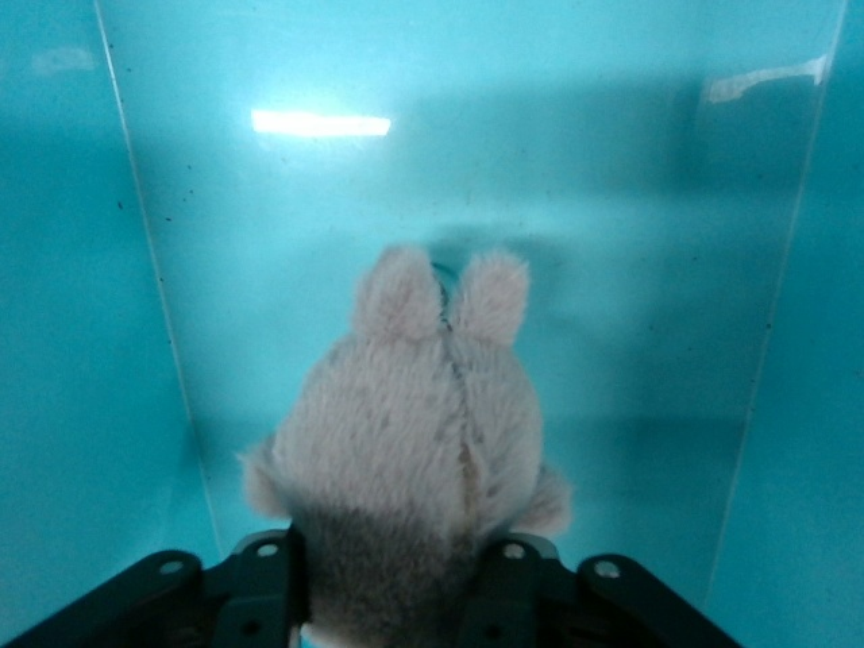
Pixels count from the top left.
**xyz of the small pale grey plush toy relative to the camera, in centimetres, axes x right, y down, z forward.**
[-0.8, 2.9, 11.8]

